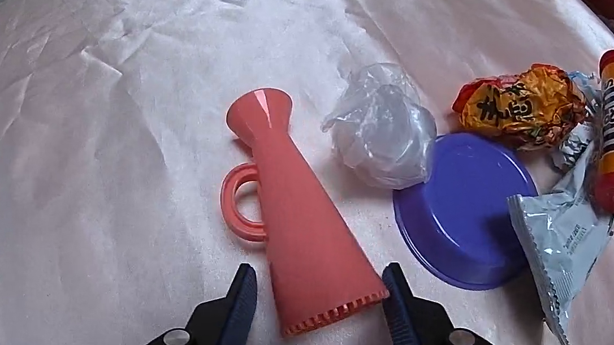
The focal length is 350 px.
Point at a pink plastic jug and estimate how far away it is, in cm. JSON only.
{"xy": [301, 218], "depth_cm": 11.6}
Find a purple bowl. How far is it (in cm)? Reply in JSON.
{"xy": [462, 212], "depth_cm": 13.5}
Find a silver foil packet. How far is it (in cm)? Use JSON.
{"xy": [564, 246], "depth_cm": 11.1}
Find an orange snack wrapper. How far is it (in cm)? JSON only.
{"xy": [519, 110], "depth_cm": 13.8}
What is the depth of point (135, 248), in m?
0.128
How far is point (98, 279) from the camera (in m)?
0.120
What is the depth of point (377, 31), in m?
0.200
